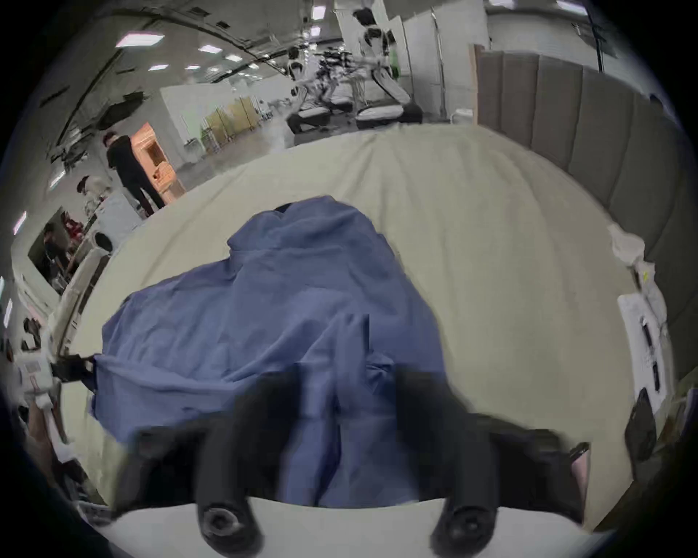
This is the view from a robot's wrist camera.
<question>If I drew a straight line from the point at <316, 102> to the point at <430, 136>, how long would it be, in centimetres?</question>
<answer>399.6 cm.</answer>
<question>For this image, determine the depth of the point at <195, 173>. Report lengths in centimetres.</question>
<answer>365.0 cm.</answer>
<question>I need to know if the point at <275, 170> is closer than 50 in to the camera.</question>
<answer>Yes.</answer>
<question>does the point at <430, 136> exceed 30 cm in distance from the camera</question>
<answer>Yes.</answer>
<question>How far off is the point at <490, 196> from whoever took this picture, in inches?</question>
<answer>11.2 in.</answer>
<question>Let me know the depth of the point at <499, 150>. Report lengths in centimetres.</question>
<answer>40.6 cm.</answer>
